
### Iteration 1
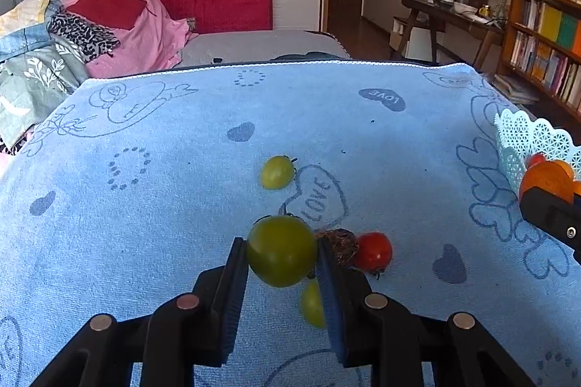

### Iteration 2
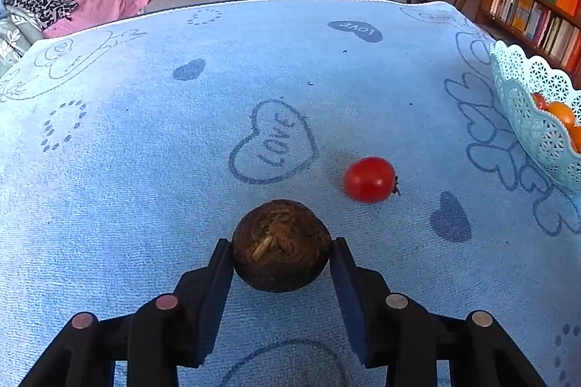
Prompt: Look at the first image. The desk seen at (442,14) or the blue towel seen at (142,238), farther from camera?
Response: The desk is the more distant one.

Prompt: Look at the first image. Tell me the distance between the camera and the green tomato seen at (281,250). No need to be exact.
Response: Looks like 0.11 m.

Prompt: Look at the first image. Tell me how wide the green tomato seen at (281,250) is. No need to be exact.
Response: Around 0.03 m, I'd say.

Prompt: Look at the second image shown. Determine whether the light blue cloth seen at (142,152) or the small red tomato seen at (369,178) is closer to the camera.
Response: The small red tomato, by the look of it.

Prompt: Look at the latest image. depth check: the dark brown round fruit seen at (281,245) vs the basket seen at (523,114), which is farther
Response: Probably the basket.

